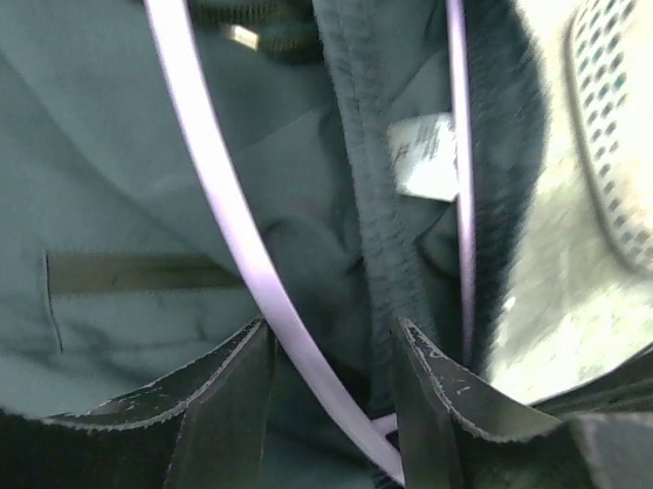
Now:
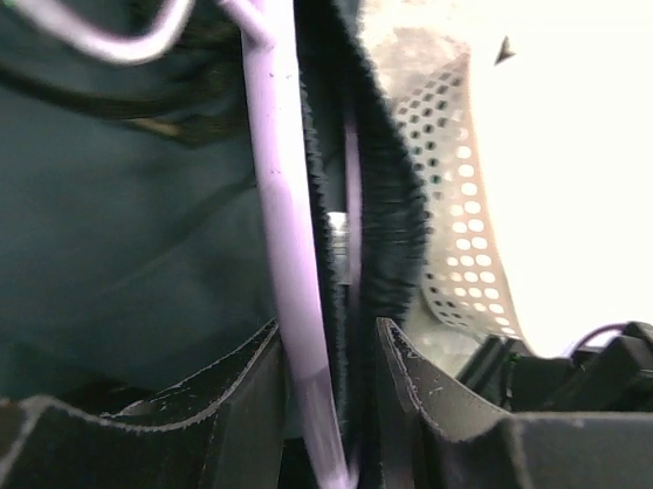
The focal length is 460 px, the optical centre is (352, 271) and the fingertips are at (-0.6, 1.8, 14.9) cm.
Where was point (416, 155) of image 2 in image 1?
[596, 57]
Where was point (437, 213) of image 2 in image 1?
[621, 124]
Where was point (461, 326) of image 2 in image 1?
out of view
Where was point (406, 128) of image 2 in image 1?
[586, 29]
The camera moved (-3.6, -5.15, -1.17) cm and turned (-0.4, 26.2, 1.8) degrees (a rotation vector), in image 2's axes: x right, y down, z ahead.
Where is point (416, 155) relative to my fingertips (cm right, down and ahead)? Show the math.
In image 1: (596, 57)
Lens distortion: small
Corrected for the turn = (596, 57) rotated by (0.4, -26.2, -1.8) degrees = (360, 74)
Parallax in y = 74 − 155 = -81 px
Pixels from centre = 74 − 271 = -197 px
Depth = (focal length × move down − pixels from centre × move ahead) ÷ parallax = (460 × (-5.15) − (-197) × (-1.17)) ÷ (-81) = (-2369 − 230.49) ÷ (-81) = -2599.49 ÷ (-81) = 32.1 cm
Right of the camera = (x − centre x) × depth ÷ focal length = (416 − 352) × 32.1 ÷ 460 = 4.5 cm
Down from the camera = (y − centre y) × depth ÷ focal length = (155 − 271) × 32.1 ÷ 460 = -8.1 cm
From the fingertips = (right, down, depth) − fingertips = (4.5, -8.1, 32.1) − (-0.6, 1.8, 14.9) = (5.1, -9.9, 17.2) cm
If I closed now, would that point be between the fingertips? no
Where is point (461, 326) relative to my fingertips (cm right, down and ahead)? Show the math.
In image 1: out of view, so can't triangulate
Depth ≈ 35.1 cm
Right of the camera = (x − centre x) × depth ÷ focal length = (461 − 352) × 35.1 ÷ 460 = 8.3 cm
Down from the camera = (y − centre y) × depth ÷ focal length = (326 − 271) × 35.1 ÷ 460 = 4.2 cm
From the fingertips = (right, down, depth) − fingertips = (8.3, 4.2, 35.1) − (-0.6, 1.8, 14.9) = (8.9, 2.4, 20.2) cm
If I closed now, would that point be between the fingertips? no
